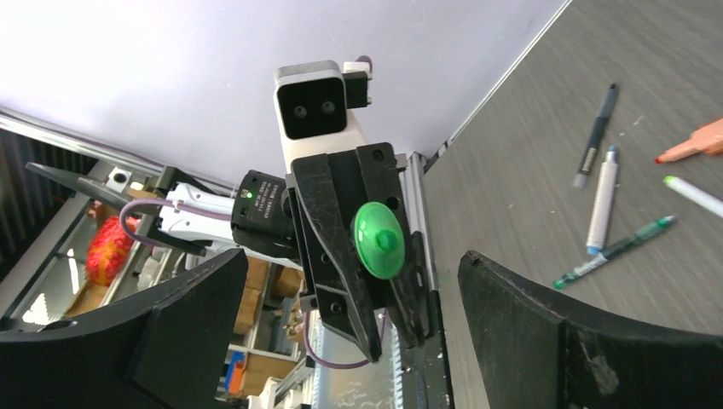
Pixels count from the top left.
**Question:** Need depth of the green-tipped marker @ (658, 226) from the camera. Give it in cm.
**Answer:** Measured from the camera, the green-tipped marker @ (658, 226) is 30.4 centimetres away.

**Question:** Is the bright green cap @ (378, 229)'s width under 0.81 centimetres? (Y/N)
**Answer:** N.

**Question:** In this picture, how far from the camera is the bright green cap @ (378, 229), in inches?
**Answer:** The bright green cap @ (378, 229) appears at a camera distance of 5.7 inches.

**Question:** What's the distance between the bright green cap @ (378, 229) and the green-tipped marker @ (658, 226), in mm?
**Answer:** Measured in 3D, the distance from the bright green cap @ (378, 229) to the green-tipped marker @ (658, 226) is 291 millimetres.

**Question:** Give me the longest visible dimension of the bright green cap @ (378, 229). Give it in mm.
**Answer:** The longest measurement of the bright green cap @ (378, 229) is around 32 millimetres.

